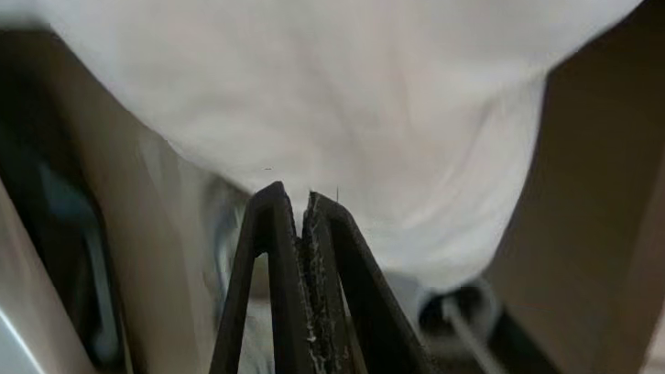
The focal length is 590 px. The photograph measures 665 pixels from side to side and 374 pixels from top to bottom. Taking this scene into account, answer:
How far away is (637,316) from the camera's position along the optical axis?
0.188m

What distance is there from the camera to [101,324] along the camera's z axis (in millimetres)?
468

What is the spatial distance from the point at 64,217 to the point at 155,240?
0.262 m

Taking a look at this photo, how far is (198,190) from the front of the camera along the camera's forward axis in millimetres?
685

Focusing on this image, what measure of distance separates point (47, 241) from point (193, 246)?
0.913 ft

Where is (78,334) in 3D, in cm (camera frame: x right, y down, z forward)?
(-21.1, 12.1, 46.4)

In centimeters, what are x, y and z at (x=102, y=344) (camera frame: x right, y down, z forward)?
(-19.3, 13.1, 47.1)

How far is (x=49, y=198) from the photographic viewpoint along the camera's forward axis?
0.421 metres

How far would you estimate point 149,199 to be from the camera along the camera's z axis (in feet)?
2.204

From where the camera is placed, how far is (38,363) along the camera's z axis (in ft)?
1.399

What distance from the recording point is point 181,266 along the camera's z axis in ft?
2.356

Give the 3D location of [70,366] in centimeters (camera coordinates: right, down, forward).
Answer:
(-21.1, 14.4, 44.7)

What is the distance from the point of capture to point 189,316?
739 millimetres

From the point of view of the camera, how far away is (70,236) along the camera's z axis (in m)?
0.438
